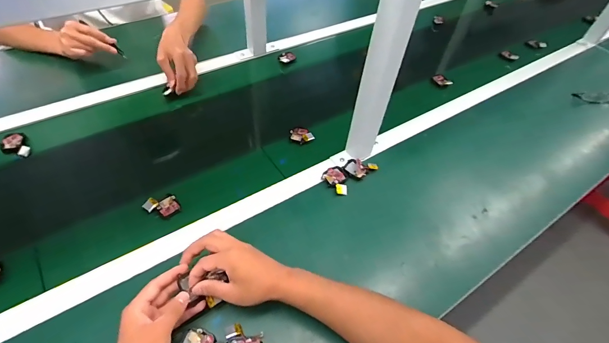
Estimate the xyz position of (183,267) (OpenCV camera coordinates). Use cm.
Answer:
(-16.4, 13.1, 44.1)

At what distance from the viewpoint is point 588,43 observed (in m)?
0.902

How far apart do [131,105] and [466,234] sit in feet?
2.585

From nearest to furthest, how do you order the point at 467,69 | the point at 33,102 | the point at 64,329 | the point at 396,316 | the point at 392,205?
the point at 396,316 < the point at 64,329 < the point at 392,205 < the point at 33,102 < the point at 467,69

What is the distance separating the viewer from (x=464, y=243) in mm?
564

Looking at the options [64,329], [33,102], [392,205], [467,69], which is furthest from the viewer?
[467,69]

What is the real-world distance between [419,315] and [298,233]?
221 mm

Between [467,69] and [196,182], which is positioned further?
[467,69]

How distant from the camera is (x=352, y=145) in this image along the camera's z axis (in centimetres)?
64.4

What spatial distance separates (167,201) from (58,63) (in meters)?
0.543

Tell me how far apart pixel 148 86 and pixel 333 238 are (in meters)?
0.556

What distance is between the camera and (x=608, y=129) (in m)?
0.733

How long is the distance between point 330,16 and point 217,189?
0.739 metres

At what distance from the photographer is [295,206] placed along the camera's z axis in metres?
0.588

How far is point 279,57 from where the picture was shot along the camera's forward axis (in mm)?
849

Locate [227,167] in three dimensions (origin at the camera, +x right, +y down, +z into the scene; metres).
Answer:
(-0.152, -0.008, 0.639)

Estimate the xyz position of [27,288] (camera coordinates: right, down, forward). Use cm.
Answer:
(-40.3, 17.0, 47.3)

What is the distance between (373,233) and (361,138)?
185 mm

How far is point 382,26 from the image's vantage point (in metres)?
0.461

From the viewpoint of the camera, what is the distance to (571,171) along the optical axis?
2.153 ft

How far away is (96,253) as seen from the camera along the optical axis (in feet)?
1.697

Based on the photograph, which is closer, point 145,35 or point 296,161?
point 296,161

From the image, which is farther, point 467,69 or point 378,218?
point 467,69
